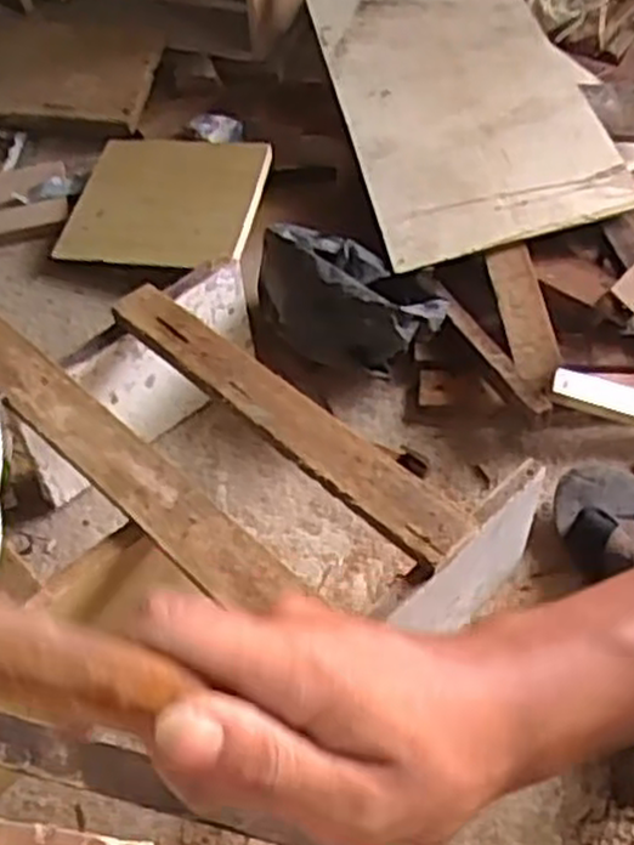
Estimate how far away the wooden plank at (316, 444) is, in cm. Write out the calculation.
Opposite edges: (120, 298), (454, 550)
Real span ≈ 32.4 cm
Span in pixels = sqrt((454 - 120)^2 + (550 - 298)^2) = 418 px
Focal length ≈ 900 px
Depth = focal length * real span / span in pixels = 900 * 32.4 / 418 = 69.8 cm
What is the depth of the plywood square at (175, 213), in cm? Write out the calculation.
Opposite edges: (51, 255), (271, 146)
Real span ≈ 29.1 cm
Span in pixels = sqrt((271 - 51)^2 + (255 - 146)^2) = 246 px
Depth = focal length * real span / span in pixels = 900 * 29.1 / 246 = 106.5 cm
